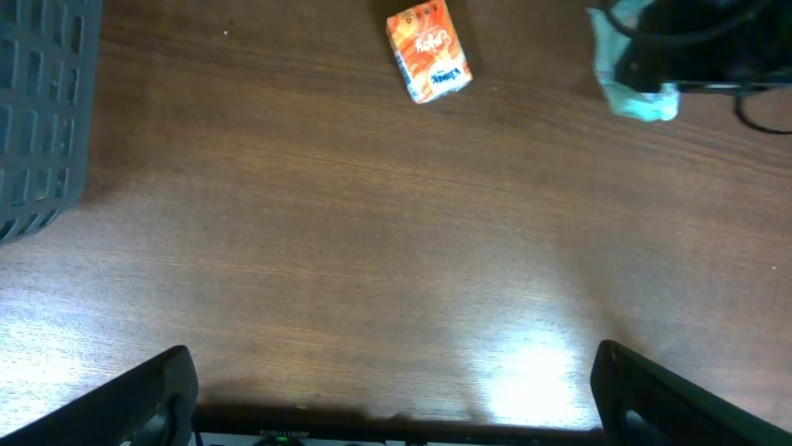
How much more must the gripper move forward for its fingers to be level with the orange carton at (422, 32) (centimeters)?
roughly 30.5 centimeters
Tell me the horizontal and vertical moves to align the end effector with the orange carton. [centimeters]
2.2 centimeters right and 6.8 centimeters up
